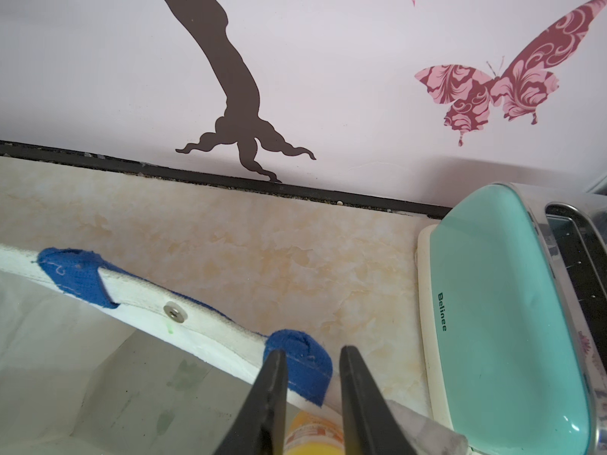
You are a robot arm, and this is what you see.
Range to the point at [136, 313]?
(A) 34.5 centimeters (B) 9.9 centimeters (C) 18.5 centimeters
Answer:
(C) 18.5 centimeters
I want to know how far the point at [599, 115] is from the camera.
(A) 32.2 centimeters (B) 19.7 centimeters
Answer:
(A) 32.2 centimeters
Determine whether the point at [131, 27] is positioned farther from the camera than the point at [533, 177].
(A) No (B) Yes
Answer:
(A) No
